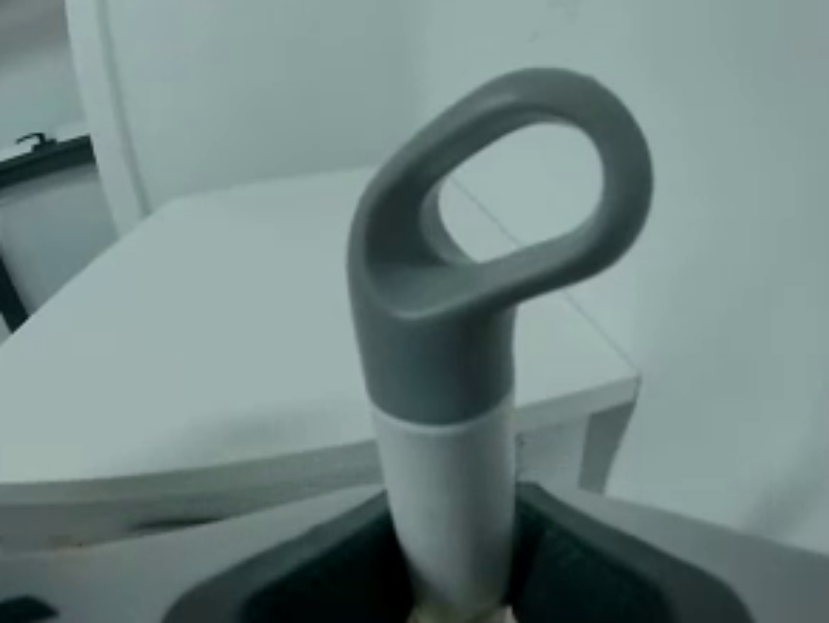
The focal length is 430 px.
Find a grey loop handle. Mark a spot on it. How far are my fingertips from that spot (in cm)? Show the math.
Where the fingertips would meet: pixel (431, 474), depth ≈ 10.7 cm
Grey loop handle: pixel (434, 310), depth ≈ 6.7 cm
Ahead = object depth - fingertip depth = 6.7 - 10.7 = -4.0 cm
Right of the fingertips ≈ 0.3 cm
Down from the fingertips ≈ -4.7 cm
Distance = sqrt(ahead^2 + right^2 + down^2) = sqrt((-4.0)^2 + 0.3^2 + (-4.7)^2) = 6.2 cm
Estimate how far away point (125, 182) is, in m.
1.213
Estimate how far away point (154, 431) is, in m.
0.252
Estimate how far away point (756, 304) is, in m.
0.169
